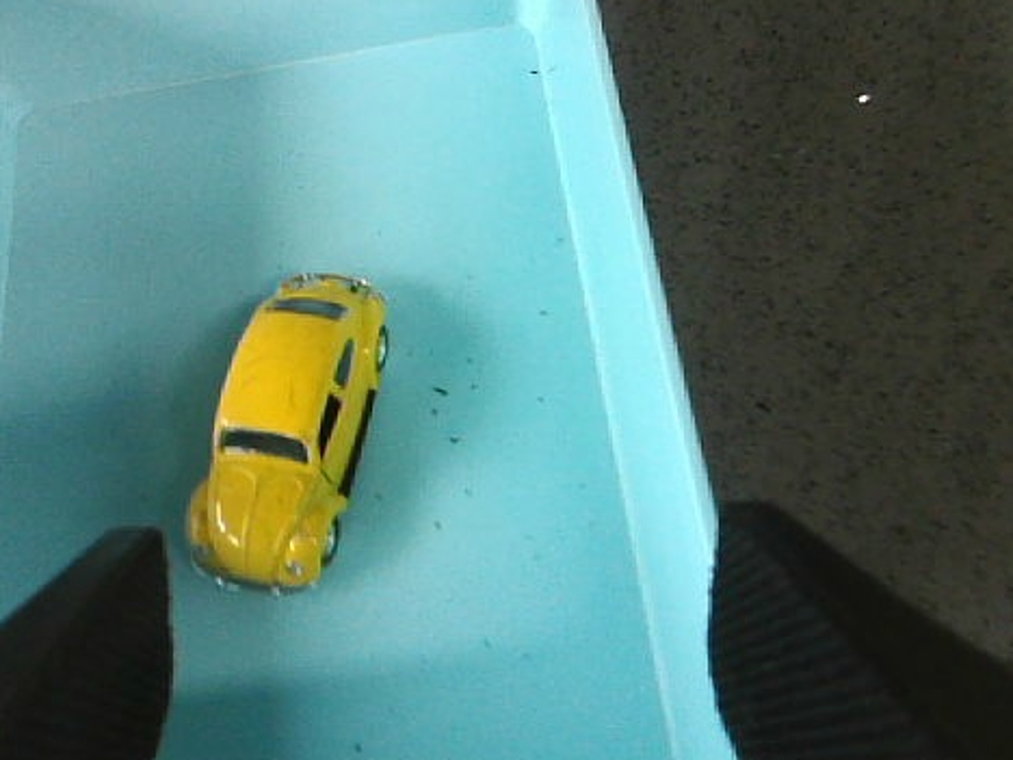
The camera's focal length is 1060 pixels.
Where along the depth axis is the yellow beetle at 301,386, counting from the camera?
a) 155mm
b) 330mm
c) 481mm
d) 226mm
b
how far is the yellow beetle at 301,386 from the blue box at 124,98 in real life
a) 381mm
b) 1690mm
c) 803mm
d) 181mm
d
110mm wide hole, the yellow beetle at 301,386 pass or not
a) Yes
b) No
a
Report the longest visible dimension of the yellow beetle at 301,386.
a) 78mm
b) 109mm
b
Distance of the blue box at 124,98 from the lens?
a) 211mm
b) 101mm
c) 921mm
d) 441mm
d
